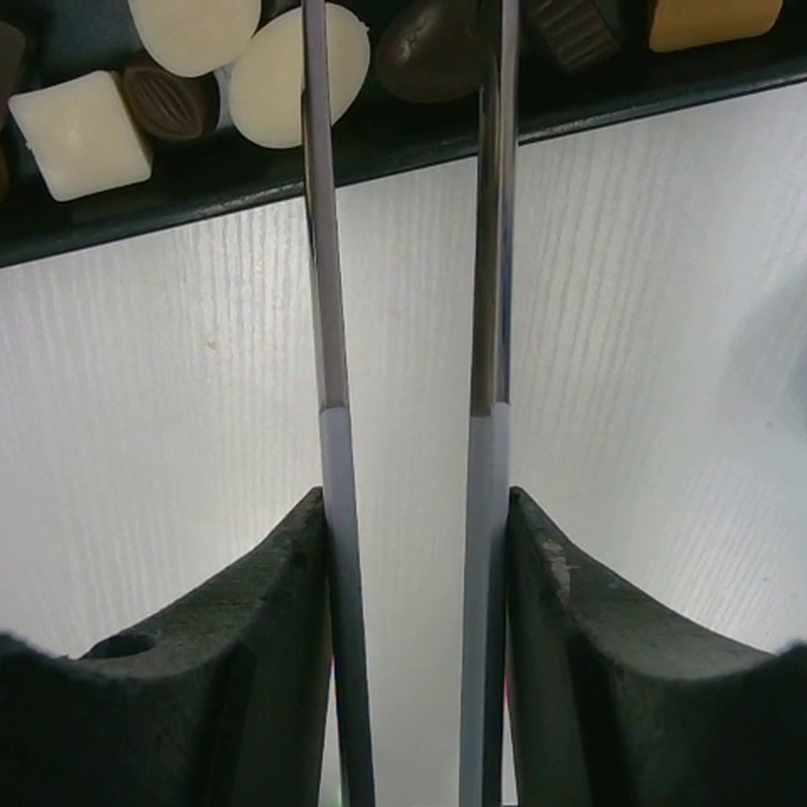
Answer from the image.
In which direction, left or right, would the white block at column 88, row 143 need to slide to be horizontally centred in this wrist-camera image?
right
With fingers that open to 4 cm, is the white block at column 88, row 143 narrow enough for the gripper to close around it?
yes
